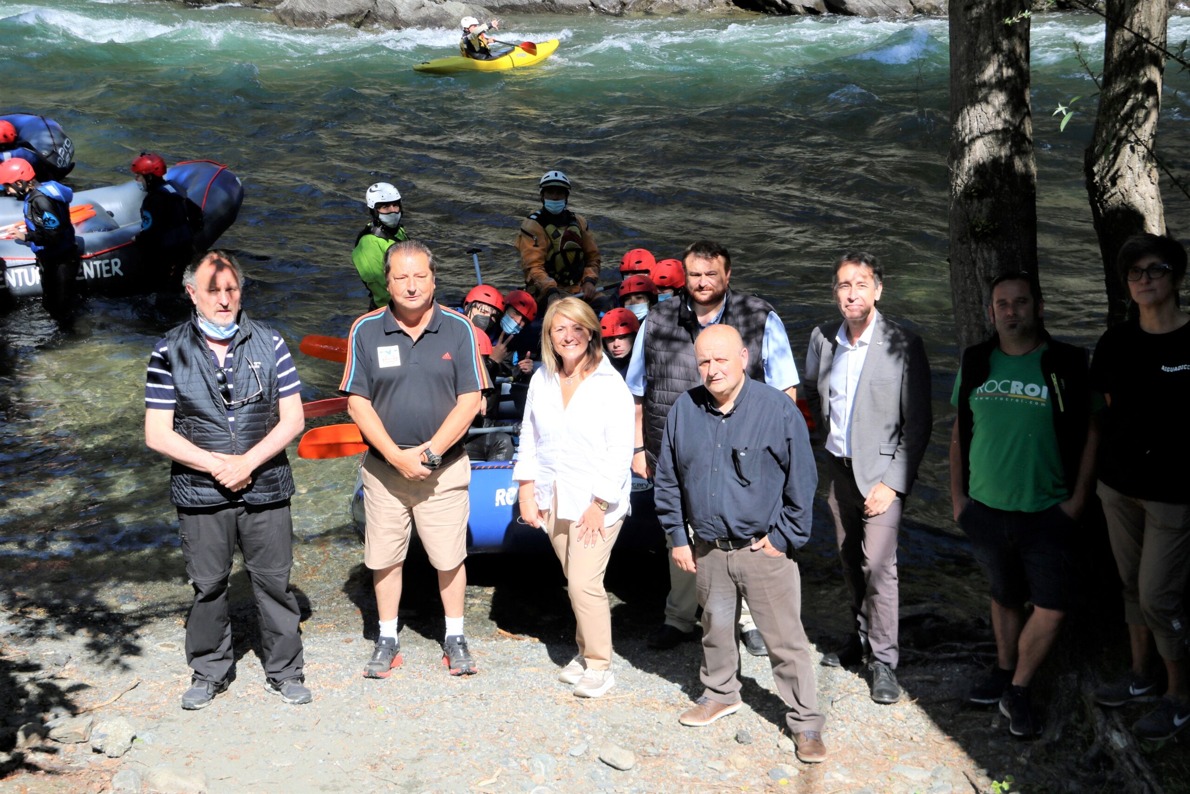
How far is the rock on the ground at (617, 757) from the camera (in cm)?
414.5
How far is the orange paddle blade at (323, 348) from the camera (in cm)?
762.5
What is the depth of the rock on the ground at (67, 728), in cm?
414.5
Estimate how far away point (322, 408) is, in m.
6.742
